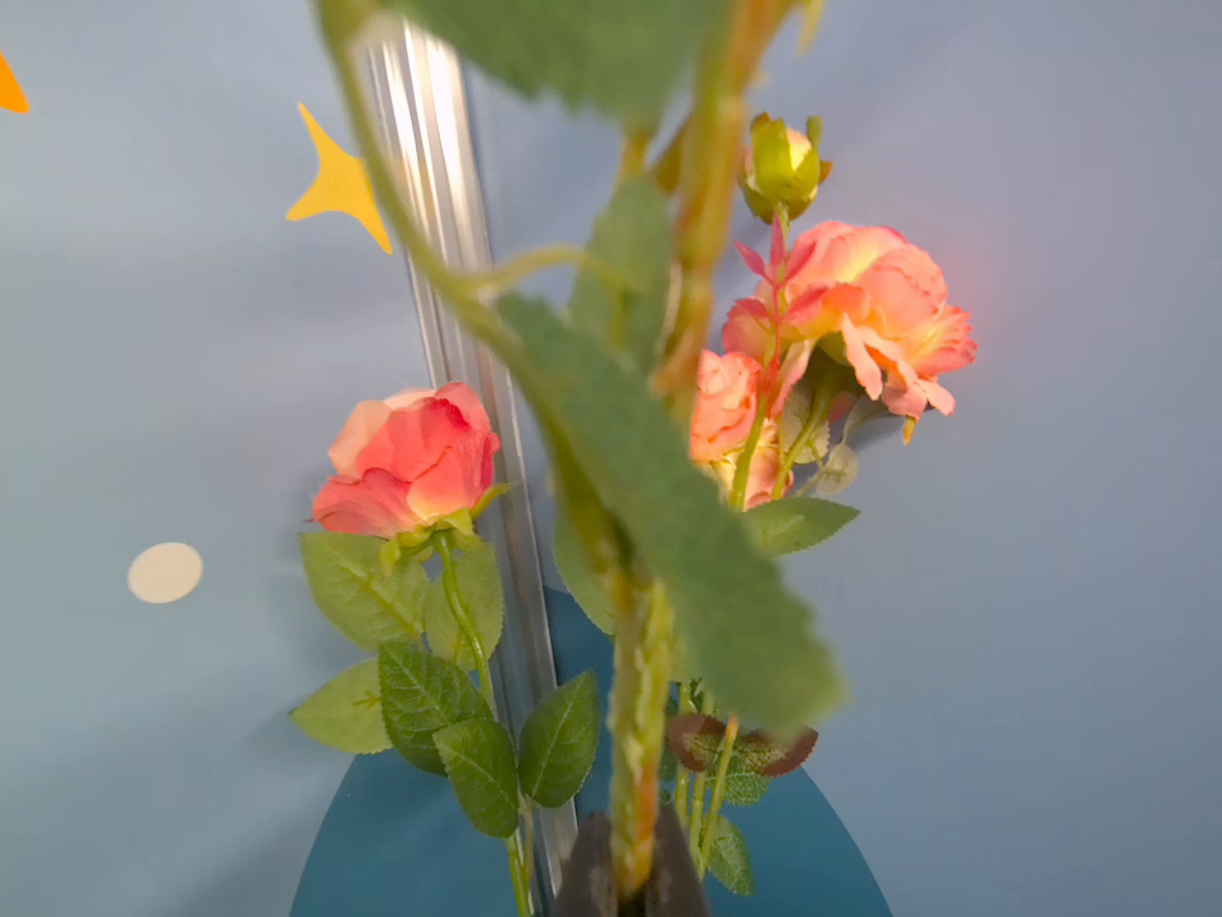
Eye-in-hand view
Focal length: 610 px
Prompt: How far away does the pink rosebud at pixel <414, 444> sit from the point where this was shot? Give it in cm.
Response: 24.7 centimeters.

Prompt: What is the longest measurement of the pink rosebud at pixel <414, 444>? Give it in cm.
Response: 7.4 centimeters.

